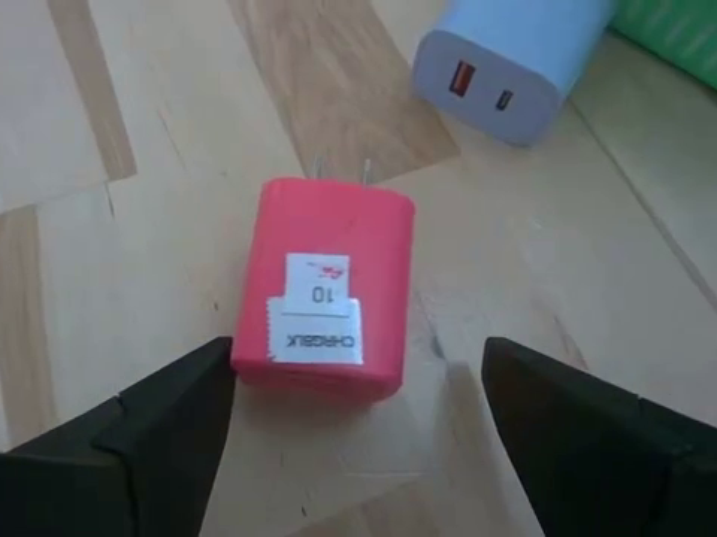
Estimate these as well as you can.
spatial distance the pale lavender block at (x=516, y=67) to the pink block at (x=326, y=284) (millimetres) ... 81
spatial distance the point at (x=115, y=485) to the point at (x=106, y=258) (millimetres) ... 82
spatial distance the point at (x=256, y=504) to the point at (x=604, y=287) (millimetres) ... 104
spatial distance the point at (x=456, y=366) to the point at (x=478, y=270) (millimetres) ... 27
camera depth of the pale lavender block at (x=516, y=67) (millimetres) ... 128
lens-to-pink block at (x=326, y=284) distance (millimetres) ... 90
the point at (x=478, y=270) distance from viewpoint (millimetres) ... 132
